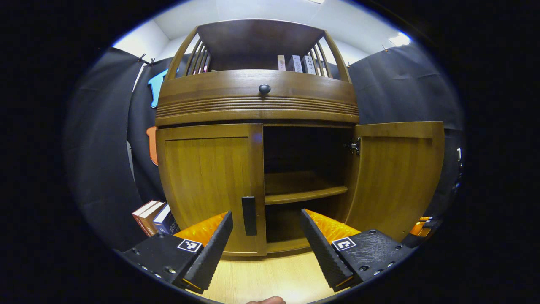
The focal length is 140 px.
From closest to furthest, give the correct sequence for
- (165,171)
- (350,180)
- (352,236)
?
(352,236)
(165,171)
(350,180)

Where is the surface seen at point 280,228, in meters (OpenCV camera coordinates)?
(0.050, 0.382, 0.520)

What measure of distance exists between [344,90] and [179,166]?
50.1cm

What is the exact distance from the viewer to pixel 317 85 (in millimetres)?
298

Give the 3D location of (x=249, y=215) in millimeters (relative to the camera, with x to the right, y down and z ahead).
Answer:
(-51, 174, 299)

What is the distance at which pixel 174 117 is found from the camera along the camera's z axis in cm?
24.6

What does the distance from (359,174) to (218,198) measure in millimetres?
379

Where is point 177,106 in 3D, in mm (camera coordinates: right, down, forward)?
(-218, -127, 248)

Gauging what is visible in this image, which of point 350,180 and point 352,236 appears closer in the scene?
point 352,236

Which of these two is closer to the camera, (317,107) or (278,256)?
(317,107)

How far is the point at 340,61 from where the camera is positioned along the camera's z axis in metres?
0.322

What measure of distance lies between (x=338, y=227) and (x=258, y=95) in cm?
30.5

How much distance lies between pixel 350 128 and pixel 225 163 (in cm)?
35.0

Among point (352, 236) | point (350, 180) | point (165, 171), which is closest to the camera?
point (352, 236)

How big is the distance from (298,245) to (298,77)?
0.634 m

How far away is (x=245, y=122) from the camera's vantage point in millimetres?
286

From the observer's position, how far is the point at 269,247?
394 millimetres

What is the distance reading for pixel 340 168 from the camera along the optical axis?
400 millimetres

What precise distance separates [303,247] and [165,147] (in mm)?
593

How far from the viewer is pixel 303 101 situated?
295 mm

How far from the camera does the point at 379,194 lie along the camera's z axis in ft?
0.762

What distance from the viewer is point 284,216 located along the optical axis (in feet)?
2.021

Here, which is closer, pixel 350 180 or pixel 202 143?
pixel 202 143
